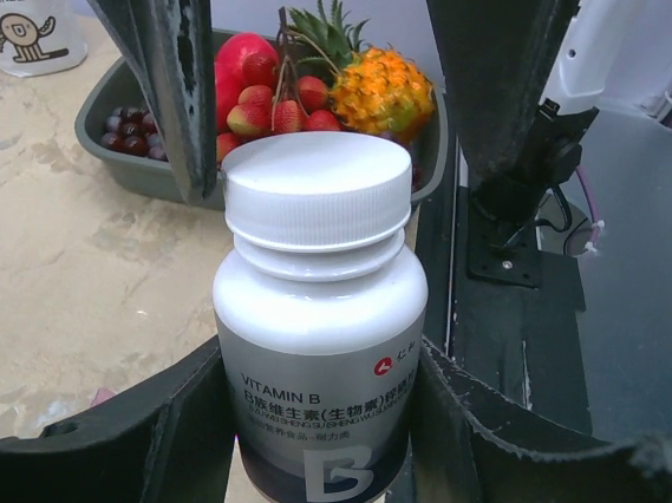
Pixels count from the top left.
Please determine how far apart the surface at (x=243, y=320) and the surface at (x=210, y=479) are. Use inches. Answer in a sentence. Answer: The actual distance between the surface at (x=243, y=320) and the surface at (x=210, y=479) is close to 1.8 inches.
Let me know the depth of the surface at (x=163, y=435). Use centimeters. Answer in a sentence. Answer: From where the picture was taken, the surface at (x=163, y=435) is about 8.1 centimeters away.
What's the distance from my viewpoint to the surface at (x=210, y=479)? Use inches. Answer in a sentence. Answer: The distance from the camera to the surface at (x=210, y=479) is 4.2 inches.
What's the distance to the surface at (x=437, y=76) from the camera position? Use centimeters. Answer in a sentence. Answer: The camera is separated from the surface at (x=437, y=76) by 69.1 centimeters.
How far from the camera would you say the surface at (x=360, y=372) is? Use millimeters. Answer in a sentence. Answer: Along the camera's viewing axis, the surface at (x=360, y=372) is 93 millimeters out.
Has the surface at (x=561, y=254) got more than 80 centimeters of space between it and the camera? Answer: no
